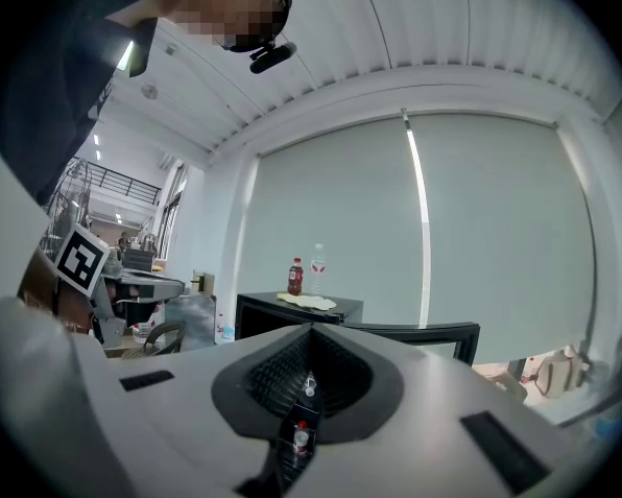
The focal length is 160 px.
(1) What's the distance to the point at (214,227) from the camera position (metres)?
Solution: Roughly 1.790 metres.
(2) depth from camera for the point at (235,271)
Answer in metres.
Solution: Roughly 1.707 metres.
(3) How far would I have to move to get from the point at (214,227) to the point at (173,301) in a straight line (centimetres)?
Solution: Roughly 101.1 centimetres.
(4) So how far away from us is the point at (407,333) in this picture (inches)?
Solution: Roughly 11.0 inches.
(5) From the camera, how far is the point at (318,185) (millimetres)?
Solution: Roughly 1379 millimetres.
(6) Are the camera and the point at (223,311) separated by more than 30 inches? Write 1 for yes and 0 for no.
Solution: 1
